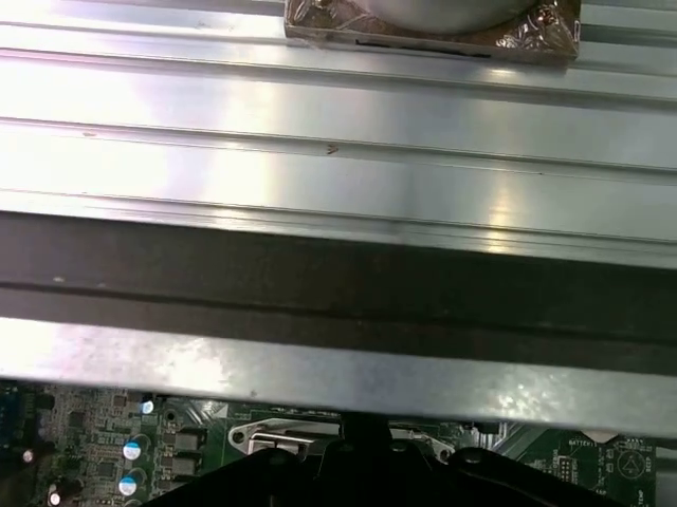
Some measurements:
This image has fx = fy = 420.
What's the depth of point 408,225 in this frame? It's roughly 0.229 meters from the lens.
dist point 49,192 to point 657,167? 0.331 meters or so.
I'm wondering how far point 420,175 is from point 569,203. I get 0.083 meters.
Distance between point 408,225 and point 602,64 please roughly 0.143 meters
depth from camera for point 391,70 Somewhere near 0.231 meters.
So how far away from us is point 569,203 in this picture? 0.227 meters, roughly.
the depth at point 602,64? It's roughly 0.233 meters from the lens.
